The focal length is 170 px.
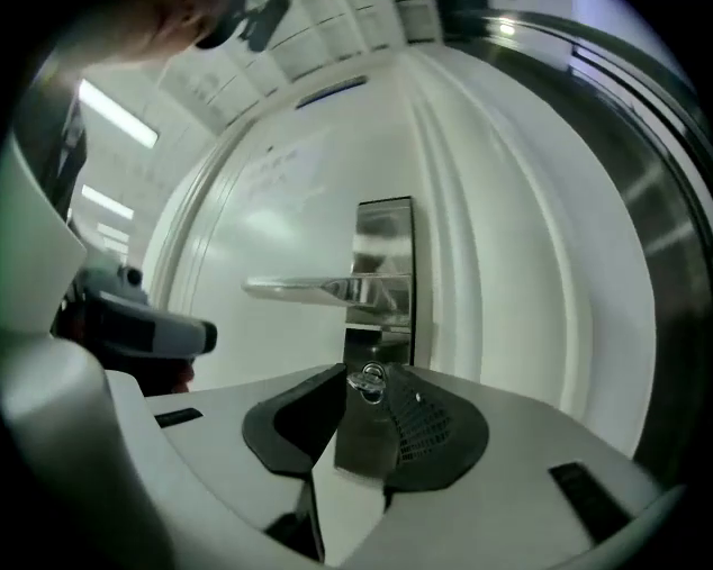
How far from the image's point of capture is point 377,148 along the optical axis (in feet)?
0.778

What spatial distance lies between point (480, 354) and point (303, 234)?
249mm

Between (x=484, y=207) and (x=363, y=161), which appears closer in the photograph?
(x=484, y=207)

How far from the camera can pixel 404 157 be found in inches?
8.36

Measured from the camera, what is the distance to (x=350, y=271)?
0.640ft

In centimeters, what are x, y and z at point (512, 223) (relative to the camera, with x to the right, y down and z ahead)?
(12.9, -5.1, 10.6)

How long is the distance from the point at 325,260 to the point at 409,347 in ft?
0.464

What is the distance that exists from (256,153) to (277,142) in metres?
0.087

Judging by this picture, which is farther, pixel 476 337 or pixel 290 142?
pixel 290 142

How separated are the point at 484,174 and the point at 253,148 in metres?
0.688

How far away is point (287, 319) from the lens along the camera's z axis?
8.24 inches

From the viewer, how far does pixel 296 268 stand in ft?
0.740

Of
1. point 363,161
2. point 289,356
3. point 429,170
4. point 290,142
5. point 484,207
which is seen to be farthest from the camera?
point 290,142

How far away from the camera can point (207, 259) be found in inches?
13.04

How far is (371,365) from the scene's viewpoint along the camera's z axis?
0.150m

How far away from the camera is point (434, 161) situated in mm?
159

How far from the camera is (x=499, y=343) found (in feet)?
0.315

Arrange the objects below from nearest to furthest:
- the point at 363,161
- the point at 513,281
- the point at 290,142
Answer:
the point at 513,281
the point at 363,161
the point at 290,142

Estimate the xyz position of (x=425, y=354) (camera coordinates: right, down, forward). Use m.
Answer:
(0.063, 0.064, 0.143)

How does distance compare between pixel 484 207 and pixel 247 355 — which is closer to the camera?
pixel 484 207

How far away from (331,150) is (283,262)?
9.44 inches

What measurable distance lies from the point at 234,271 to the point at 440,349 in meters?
0.337

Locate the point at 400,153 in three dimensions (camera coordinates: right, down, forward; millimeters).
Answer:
(68, -202, 217)
